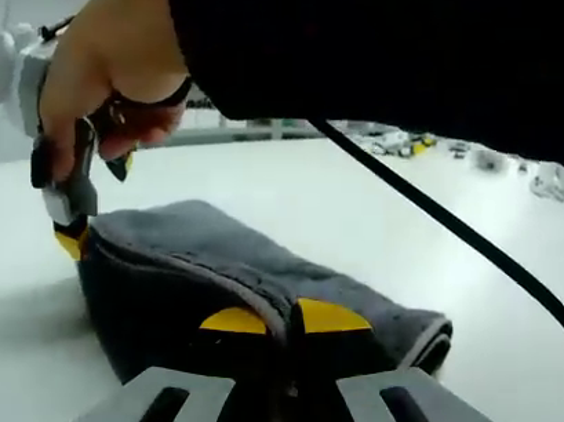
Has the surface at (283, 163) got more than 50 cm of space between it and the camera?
Yes.
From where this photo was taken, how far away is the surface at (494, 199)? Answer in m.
Approx. 0.54 m.
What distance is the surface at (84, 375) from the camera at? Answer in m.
Approx. 0.13 m.
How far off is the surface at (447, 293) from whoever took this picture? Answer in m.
Approx. 0.24 m.
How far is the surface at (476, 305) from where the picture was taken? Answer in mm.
Approx. 214 mm.
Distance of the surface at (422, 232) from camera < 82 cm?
Yes.
